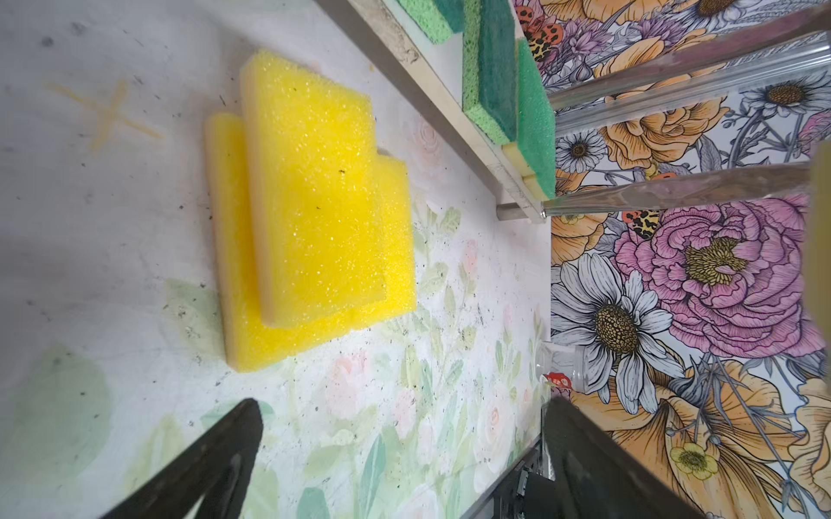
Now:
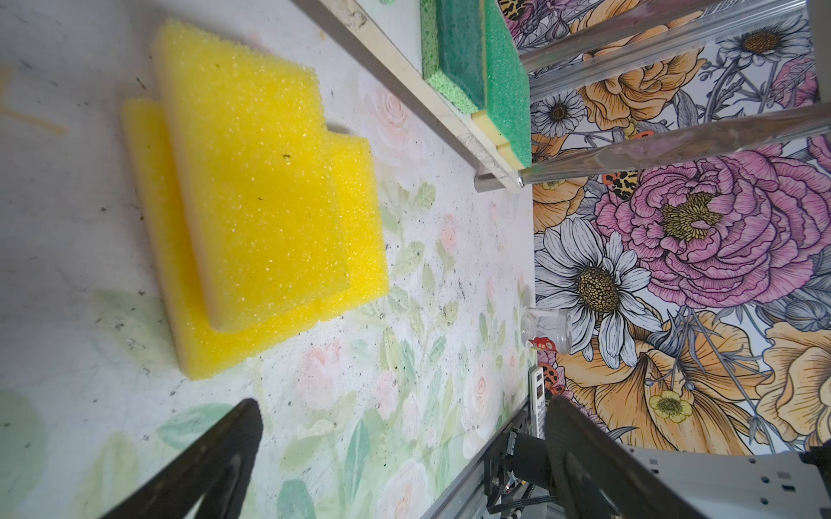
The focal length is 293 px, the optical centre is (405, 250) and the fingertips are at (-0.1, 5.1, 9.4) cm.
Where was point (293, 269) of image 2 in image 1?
[339, 275]
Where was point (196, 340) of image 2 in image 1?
[247, 333]
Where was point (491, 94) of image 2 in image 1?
[521, 128]
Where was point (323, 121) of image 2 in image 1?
[374, 143]
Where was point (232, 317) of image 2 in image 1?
[286, 313]
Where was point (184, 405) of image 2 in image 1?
[226, 396]
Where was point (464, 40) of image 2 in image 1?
[501, 78]
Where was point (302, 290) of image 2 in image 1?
[345, 296]
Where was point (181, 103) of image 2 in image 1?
[263, 119]
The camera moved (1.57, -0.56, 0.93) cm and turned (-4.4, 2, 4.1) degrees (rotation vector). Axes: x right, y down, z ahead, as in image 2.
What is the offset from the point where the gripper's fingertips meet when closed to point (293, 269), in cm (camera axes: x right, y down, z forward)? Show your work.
In image 1: (339, 275)
Lens distortion: small
Without the rotation = (339, 275) rotated by (4.4, -2, -4.1) degrees = (330, 258)
Disparity in x = 330 - 293 = 37 px
Pixels from centre = 330 - 405 = -75 px
Depth = (focal length * move right - pixels from centre * move ahead) / disparity = (293 * 1.57 - (-75) * 0.93) / 37 = (460.01 - (-69.75)) / 37 = 529.76 / 37 = 14.3 cm
Right of the camera = (x - centre x) * depth / focal length = (293 - 405) * 14.3 / 293 = -5.5 cm
Down from the camera = (y - centre y) * depth / focal length = (269 - 250) * 14.3 / 293 = 0.9 cm
Offset = (right, down, depth) - fingertips = (-5.5, 0.9, 14.3) - (-0.1, 5.1, 9.4) = (-5.4, -4.2, 4.9) cm
Between the fingers? no
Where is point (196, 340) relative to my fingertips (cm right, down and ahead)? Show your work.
In image 1: (247, 333)
Lens distortion: small
Without the rotation = (247, 333) rotated by (4.4, -2, -4.1) degrees = (243, 322)
Disparity in x = 243 - 196 = 47 px
Pixels from centre = 243 - 405 = -162 px
Depth = (focal length * move right - pixels from centre * move ahead) / disparity = (293 * 1.57 - (-162) * 0.93) / 47 = (460.01 - (-150.66)) / 47 = 610.67 / 47 = 13.0 cm
Right of the camera ~ -9.3 cm
Down from the camera ~ 3.8 cm
Offset = (right, down, depth) - fingertips = (-9.3, 3.8, 13.0) - (-0.1, 5.1, 9.4) = (-9.2, -1.3, 3.6) cm
Between the fingers? no
